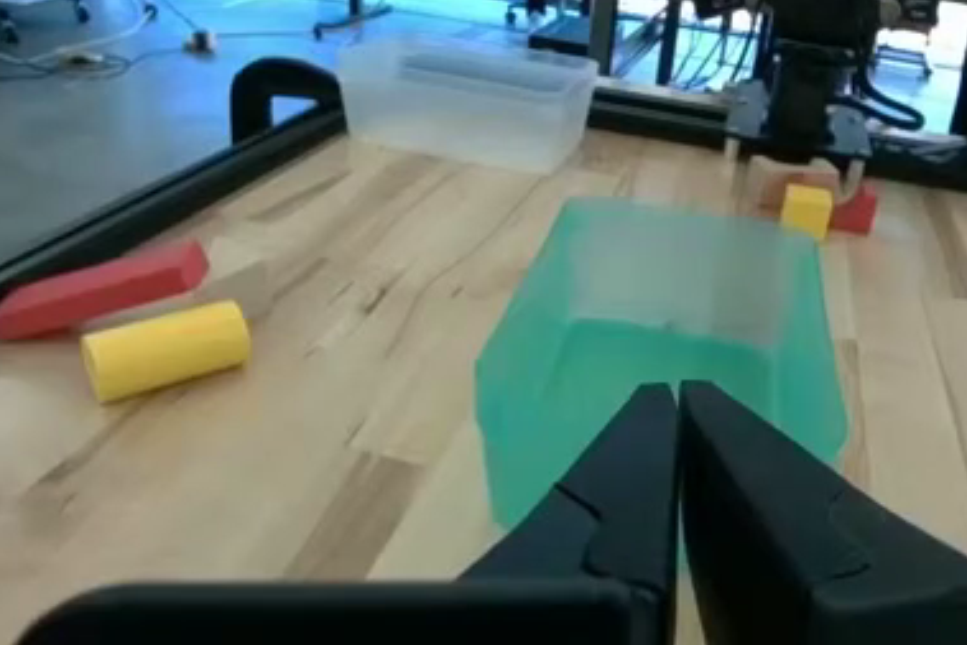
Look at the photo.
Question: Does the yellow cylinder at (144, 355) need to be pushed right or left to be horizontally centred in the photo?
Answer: right

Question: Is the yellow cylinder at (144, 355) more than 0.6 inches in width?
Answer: yes

